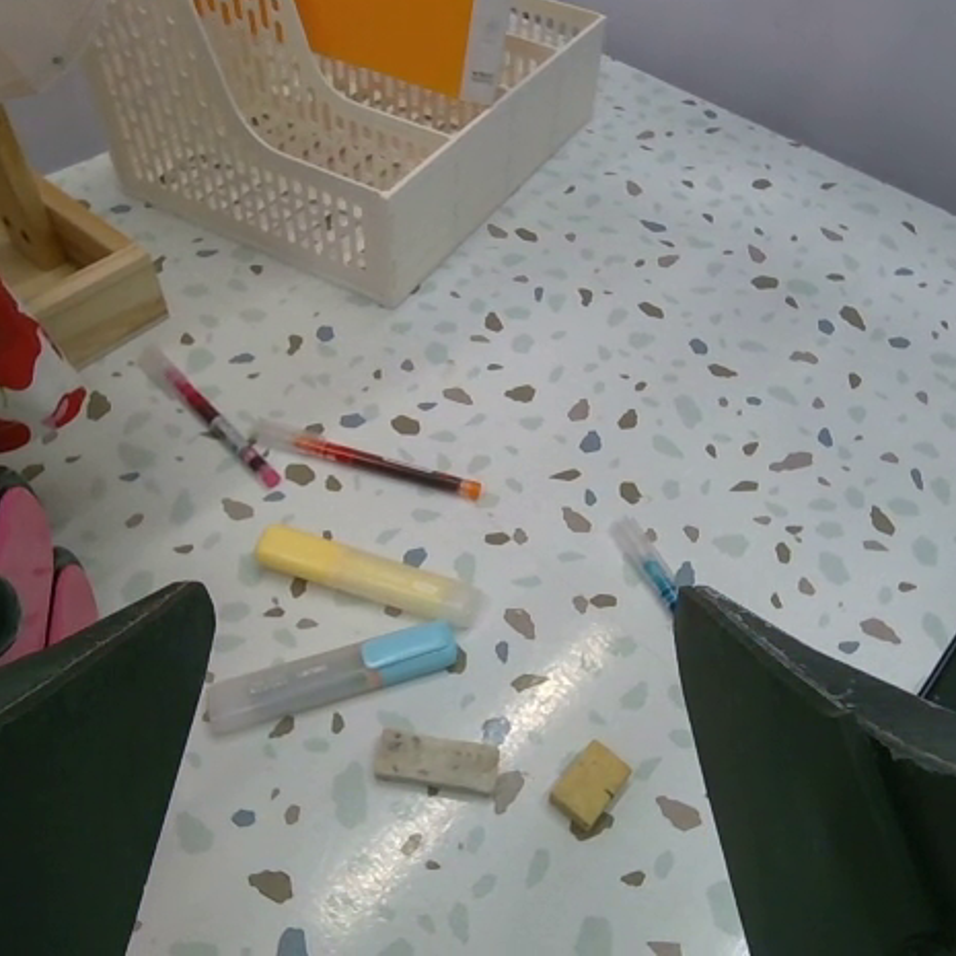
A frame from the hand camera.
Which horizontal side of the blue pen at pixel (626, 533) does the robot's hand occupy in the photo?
left
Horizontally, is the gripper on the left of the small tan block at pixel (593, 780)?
yes
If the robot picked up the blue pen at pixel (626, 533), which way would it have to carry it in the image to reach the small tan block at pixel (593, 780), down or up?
down
